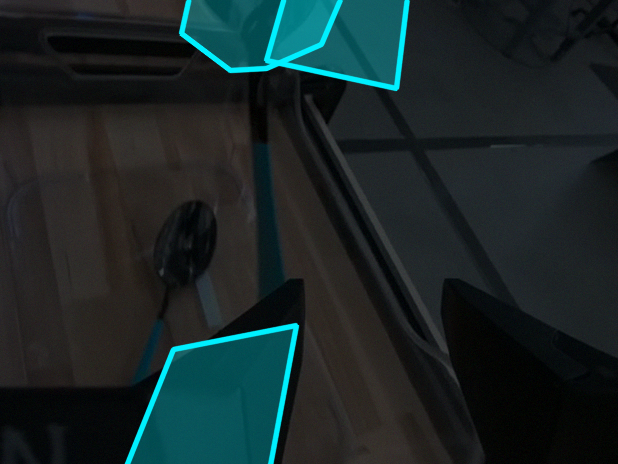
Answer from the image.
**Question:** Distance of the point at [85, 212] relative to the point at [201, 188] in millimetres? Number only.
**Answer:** 74

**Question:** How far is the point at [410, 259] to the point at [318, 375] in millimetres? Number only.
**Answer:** 1245

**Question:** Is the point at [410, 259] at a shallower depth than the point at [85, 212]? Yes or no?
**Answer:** no

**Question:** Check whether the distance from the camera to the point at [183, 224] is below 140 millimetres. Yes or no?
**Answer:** no

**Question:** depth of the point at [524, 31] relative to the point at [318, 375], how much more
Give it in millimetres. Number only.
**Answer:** 2362

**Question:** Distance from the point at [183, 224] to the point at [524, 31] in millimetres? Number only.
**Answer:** 3095

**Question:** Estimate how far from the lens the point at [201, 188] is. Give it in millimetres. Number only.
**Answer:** 307

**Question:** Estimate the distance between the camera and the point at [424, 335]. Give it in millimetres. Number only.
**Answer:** 285

